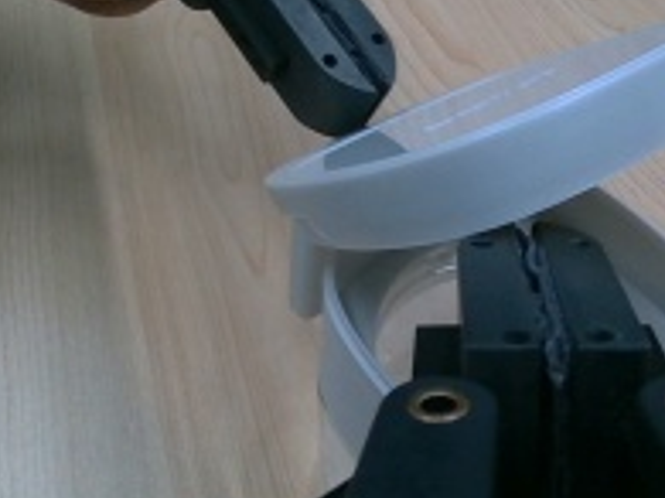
Prompt: What's the distance from my viewpoint to the point at column 530, row 151 in inches?
Response: 3.5 inches

Prompt: Pick the nearer of the point at column 260, row 288 and the raised lid at column 526, row 138.
Response: the raised lid at column 526, row 138

Prompt: Checking: how far is the point at column 267, row 35 from my camera right now in inches?
Response: 7.0 inches

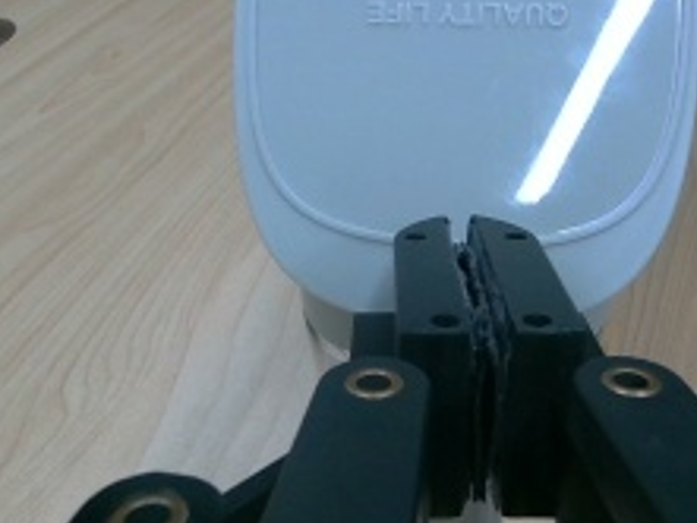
Prompt: What's the distance from my viewpoint to the lid at column 468, row 64 in inches?
Response: 5.1 inches

Prompt: Pick the nearer of the point at column 569, row 411 and the point at column 282, row 61.
Response: the point at column 569, row 411

Prompt: Checking: how far is the point at column 275, row 168 from my camera right now in inches?
Response: 5.3 inches

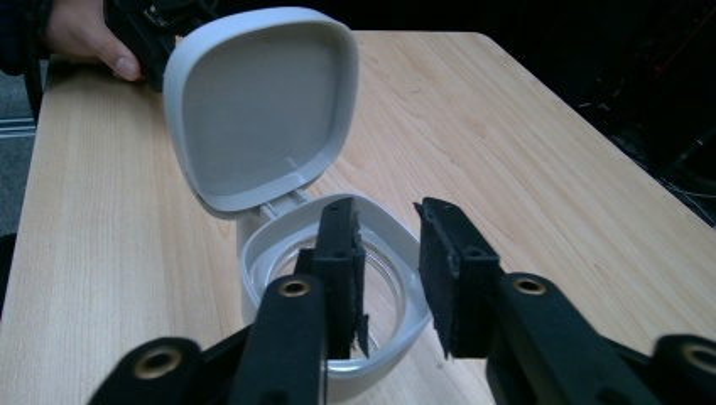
Prompt: What's the distance from my viewpoint to the point at column 499, row 174 in inches?
Response: 14.8 inches

Prompt: Pick the nearer of the point at column 539, row 183 and the point at column 137, row 321.
Response: the point at column 137, row 321

Prompt: Checking: how far is the point at column 51, row 313 from my camera right now in inches?
Response: 8.3 inches

